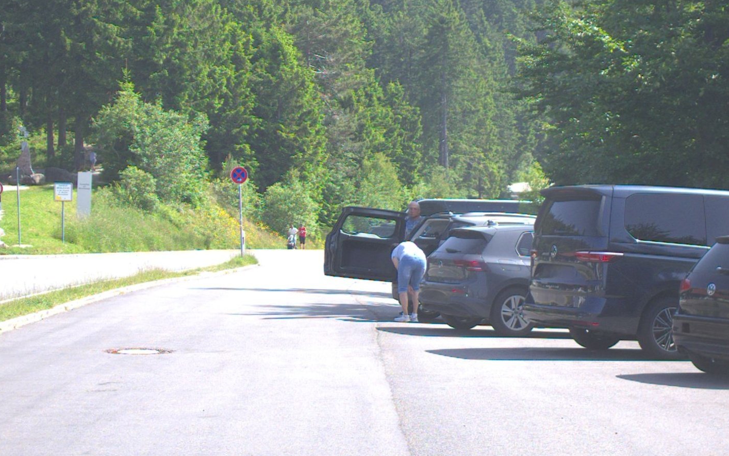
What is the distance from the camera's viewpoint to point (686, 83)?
98.4 feet

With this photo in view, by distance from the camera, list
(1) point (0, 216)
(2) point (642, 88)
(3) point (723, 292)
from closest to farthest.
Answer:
(3) point (723, 292), (2) point (642, 88), (1) point (0, 216)

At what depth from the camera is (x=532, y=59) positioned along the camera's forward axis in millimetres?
41195

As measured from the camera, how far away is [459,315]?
23.7 m

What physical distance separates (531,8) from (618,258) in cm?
2227

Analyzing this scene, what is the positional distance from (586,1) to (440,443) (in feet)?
89.9

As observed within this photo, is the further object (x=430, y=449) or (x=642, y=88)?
(x=642, y=88)

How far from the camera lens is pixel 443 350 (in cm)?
1984

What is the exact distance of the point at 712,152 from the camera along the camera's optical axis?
2952cm

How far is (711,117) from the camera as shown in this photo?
29.5 meters

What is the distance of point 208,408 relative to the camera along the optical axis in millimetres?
13543

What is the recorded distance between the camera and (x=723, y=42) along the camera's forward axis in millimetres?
30112

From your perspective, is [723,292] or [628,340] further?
[628,340]

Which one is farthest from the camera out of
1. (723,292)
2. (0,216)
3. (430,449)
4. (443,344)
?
(0,216)

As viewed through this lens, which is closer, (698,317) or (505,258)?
(698,317)

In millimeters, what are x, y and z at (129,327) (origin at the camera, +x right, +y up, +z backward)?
(-2999, -1265, -22481)

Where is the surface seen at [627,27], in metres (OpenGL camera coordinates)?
(4.70, 3.55, -31.66)

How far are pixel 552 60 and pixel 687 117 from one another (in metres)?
11.4

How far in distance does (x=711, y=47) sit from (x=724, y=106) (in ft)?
4.05

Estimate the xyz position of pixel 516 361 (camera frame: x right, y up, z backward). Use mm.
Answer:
(1581, -1380, -18392)

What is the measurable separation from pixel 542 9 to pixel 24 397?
92.5 ft

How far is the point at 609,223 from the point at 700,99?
9911 millimetres

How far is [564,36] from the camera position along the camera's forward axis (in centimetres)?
4024
